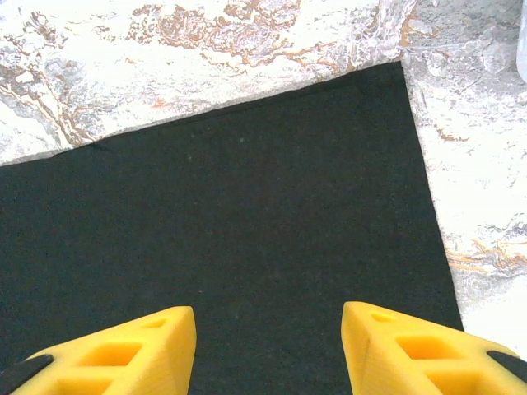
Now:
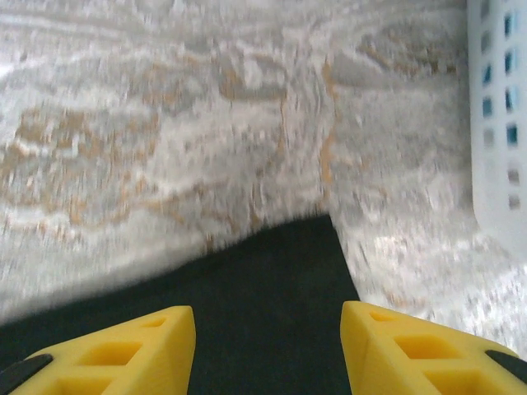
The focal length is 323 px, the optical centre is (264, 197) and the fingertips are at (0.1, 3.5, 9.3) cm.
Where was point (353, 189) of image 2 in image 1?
[423, 51]
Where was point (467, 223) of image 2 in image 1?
[514, 83]
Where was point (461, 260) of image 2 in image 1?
[505, 110]
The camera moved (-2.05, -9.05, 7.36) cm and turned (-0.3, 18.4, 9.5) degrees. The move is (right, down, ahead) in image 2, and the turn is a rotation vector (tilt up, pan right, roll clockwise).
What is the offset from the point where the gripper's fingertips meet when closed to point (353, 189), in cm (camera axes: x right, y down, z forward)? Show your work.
Same point in image 1: (423, 51)
Lens distortion: small
With the camera's turn undone = (423, 51) rotated by (0.3, -18.4, -9.5) degrees = (286, 47)
Shift in y = 47 - 189 = -142 px
Pixels from centre = 47 - 197 = -150 px
Depth = (focal length · move down - pixels from centre · move ahead) / shift = (323 · (-9.05) - (-150) · 7.36) / (-142) = (-2923.15 - (-1104)) / (-142) = -1819.15 / (-142) = 12.8 cm
Right of the camera = (x - centre x) · depth / focal length = (353 - 264) · 12.8 / 323 = 3.5 cm
Down from the camera = (y - centre y) · depth / focal length = (189 - 197) · 12.8 / 323 = -0.3 cm
From the fingertips = (right, down, depth) - fingertips = (3.5, -0.3, 12.8) - (0.1, 3.5, 9.3) = (3.4, -3.8, 3.5) cm
Is that point where the fingertips would close? no
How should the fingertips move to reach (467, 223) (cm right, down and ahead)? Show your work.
Same point in image 1: (514, 83)
Lens distortion: small
With the camera's turn undone = (514, 83) rotated by (0.3, -18.4, -9.5) degrees = (360, 73)
Shift in y = 73 - 223 = -150 px
Pixels from centre = 73 - 197 = -124 px
Depth = (focal length · move down - pixels from centre · move ahead) / shift = (323 · (-9.05) - (-124) · 7.36) / (-150) = (-2923.15 - (-912.64)) / (-150) = -2010.51 / (-150) = 13.4 cm
Right of the camera = (x - centre x) · depth / focal length = (467 - 264) · 13.4 / 323 = 8.4 cm
Down from the camera = (y - centre y) · depth / focal length = (223 - 197) · 13.4 / 323 = 1.1 cm
From the fingertips = (right, down, depth) - fingertips = (8.4, 1.1, 13.4) - (0.1, 3.5, 9.3) = (8.3, -2.4, 4.1) cm
Is that point where the fingertips would close? no
